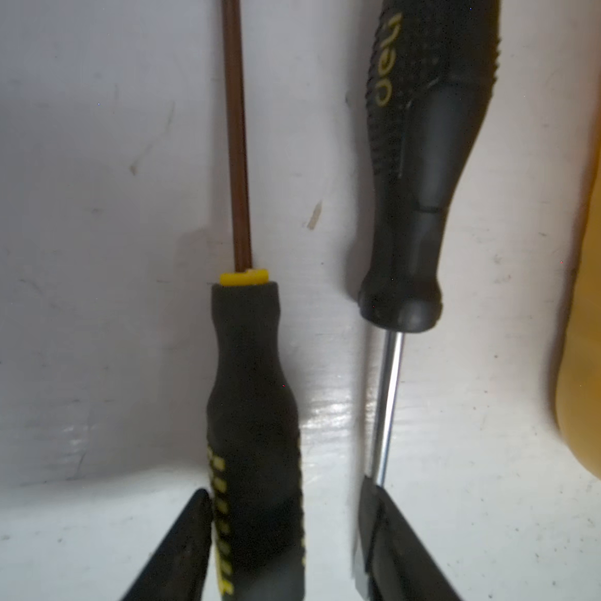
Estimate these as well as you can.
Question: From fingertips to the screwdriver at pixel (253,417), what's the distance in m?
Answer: roughly 0.027 m

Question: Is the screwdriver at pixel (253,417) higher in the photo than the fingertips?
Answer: yes

